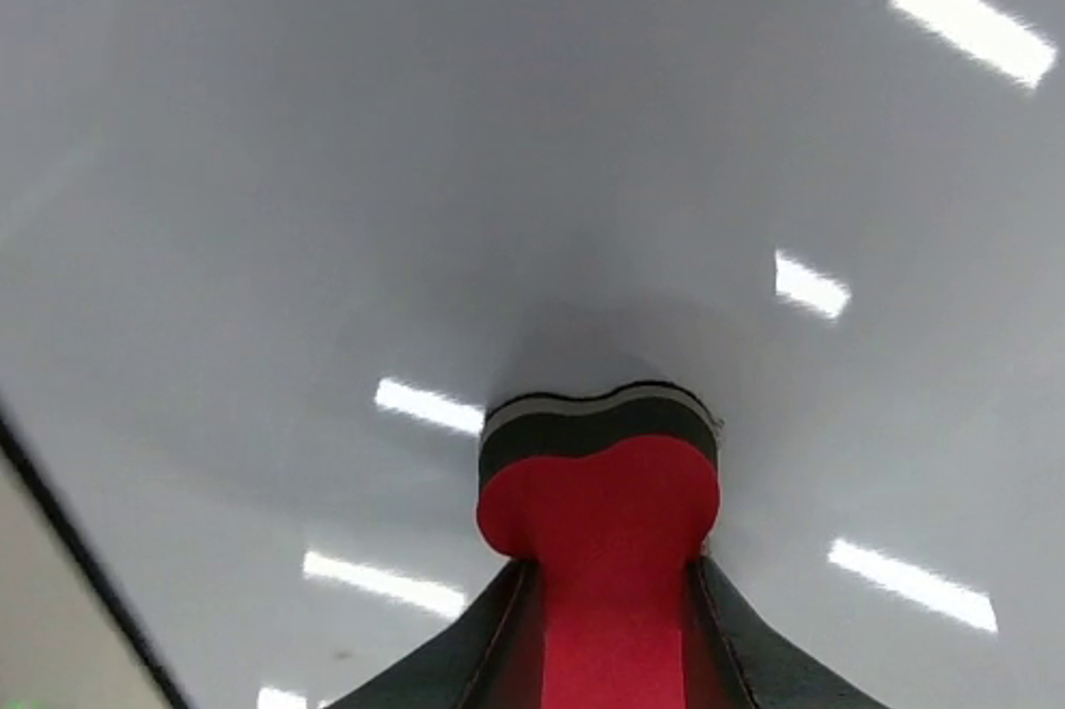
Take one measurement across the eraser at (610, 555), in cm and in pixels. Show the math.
Real size ≈ 3.2 cm
Edges: (503, 555), (699, 555)
Size in the image = 699 − 503 = 196 px
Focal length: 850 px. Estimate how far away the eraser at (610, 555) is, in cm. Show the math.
Distance from the camera = focal length × real size ÷ size in the image = 850 × 3.2 ÷ 196 = 13.9 cm
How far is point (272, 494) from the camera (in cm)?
16.1
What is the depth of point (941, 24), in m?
0.10
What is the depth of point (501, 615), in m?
0.11
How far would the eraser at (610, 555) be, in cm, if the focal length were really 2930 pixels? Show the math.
Distance from the camera = focal length × real size ÷ size in the image = 2930 × 3.2 ÷ 196 = 47.8 cm
